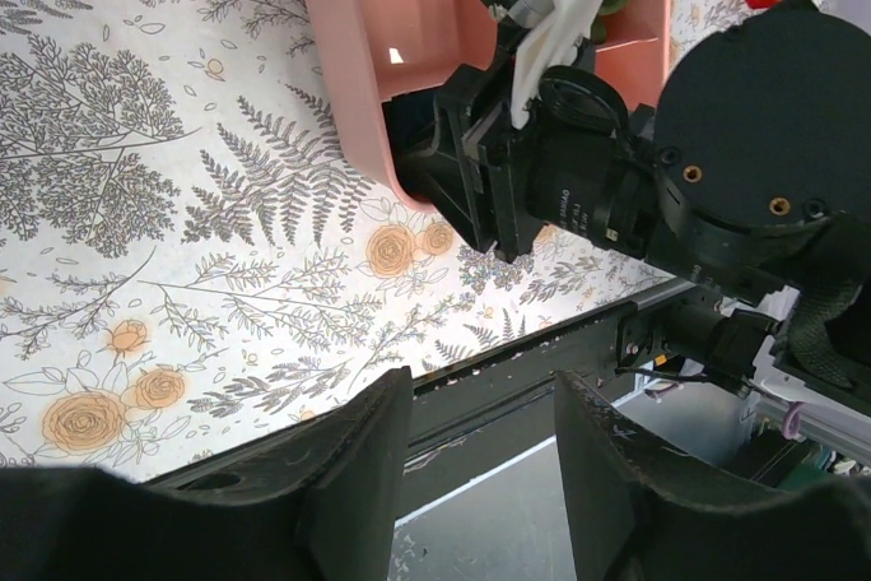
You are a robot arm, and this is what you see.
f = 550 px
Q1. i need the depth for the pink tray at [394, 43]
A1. 35.3 centimeters

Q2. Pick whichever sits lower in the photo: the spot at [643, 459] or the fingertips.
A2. The spot at [643, 459]

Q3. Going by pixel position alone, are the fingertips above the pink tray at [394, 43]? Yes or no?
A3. No

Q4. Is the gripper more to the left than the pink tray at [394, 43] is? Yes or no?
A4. No

